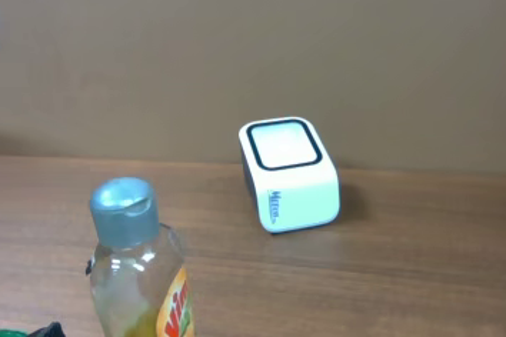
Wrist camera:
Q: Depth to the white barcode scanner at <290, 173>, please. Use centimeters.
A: Looks like 48.3 cm.
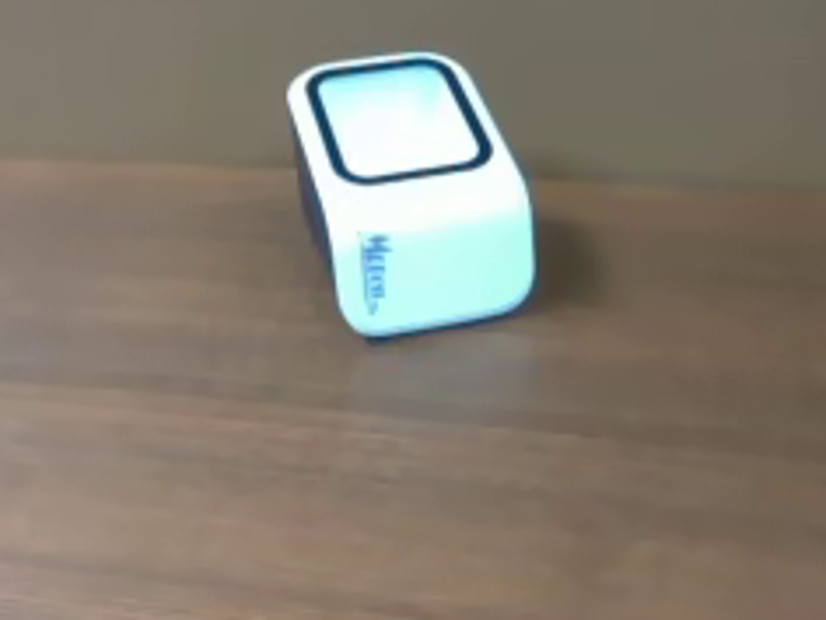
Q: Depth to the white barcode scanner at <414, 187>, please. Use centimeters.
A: Looks like 48.6 cm.
